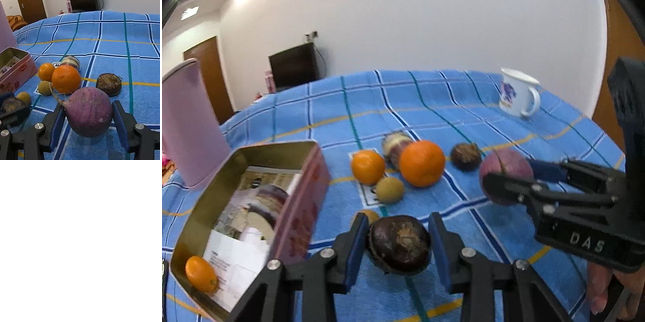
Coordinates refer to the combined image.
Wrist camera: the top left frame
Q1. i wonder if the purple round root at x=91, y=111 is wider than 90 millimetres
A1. No.

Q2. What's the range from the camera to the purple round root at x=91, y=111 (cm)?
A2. Approx. 9.5 centimetres.

